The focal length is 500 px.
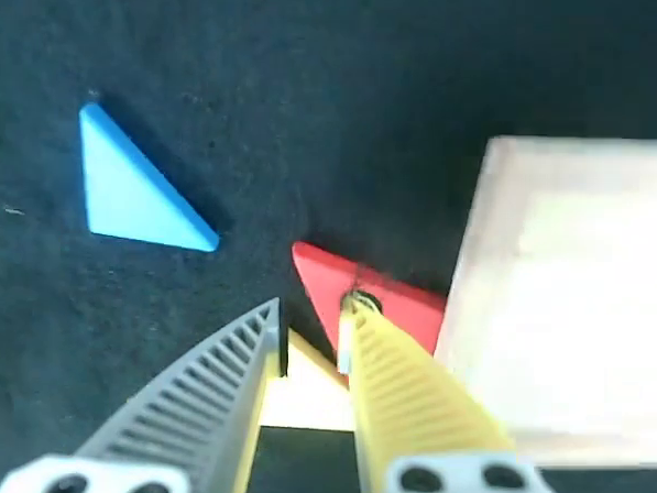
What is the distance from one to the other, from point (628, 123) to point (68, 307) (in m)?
0.176

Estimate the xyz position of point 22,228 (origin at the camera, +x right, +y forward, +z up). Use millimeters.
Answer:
(-93, 150, 5)

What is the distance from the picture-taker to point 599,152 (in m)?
0.131

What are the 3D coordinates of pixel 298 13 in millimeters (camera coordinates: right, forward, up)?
(-7, 117, 55)

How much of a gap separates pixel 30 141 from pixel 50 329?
69mm

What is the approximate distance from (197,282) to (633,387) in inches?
6.01

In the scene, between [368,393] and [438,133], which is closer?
[368,393]

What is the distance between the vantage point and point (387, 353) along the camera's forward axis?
11.2 cm

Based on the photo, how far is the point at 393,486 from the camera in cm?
7.3

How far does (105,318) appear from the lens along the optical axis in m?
0.167

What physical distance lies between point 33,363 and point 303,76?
14.2 centimetres

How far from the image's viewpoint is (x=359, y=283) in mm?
152

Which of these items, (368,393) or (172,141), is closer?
(368,393)

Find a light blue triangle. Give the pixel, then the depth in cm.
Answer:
(135, 189), 13.7 cm

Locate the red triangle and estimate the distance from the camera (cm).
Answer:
(384, 300), 15.5 cm

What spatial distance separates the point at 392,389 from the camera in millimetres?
100

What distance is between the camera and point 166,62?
0.124m

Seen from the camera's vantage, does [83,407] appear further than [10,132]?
Yes

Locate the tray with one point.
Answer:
(565, 288)

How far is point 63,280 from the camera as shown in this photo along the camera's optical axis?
0.160 m
